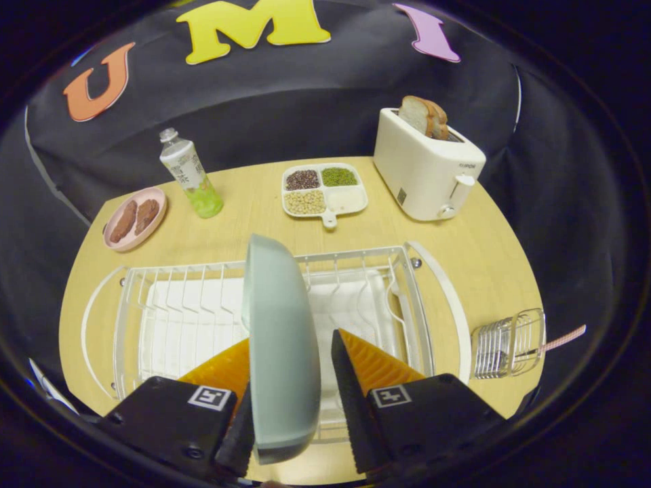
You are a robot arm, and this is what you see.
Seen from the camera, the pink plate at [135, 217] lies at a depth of 15.9 inches.
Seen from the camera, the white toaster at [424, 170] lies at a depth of 11.4 inches.
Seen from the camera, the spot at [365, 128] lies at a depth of 20.7 inches.
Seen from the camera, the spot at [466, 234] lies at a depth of 14.6 inches.
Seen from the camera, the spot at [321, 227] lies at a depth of 15.0 inches.
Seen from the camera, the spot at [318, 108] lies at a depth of 17.9 inches.
